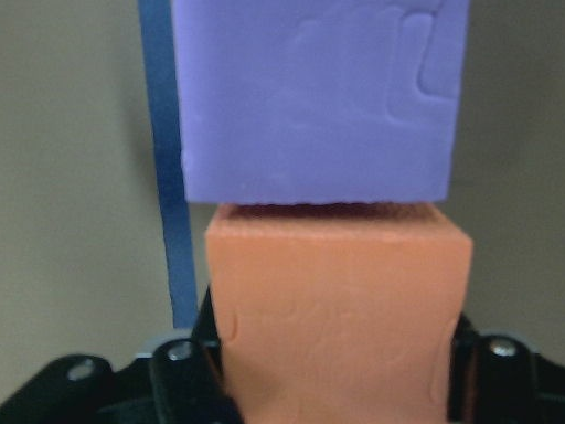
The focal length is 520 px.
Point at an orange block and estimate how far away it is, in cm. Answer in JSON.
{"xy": [333, 298], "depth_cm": 11.3}
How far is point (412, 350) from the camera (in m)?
0.113
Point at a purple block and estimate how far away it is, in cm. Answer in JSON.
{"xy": [317, 54], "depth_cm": 10.2}
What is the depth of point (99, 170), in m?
0.172
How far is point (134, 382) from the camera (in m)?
0.098
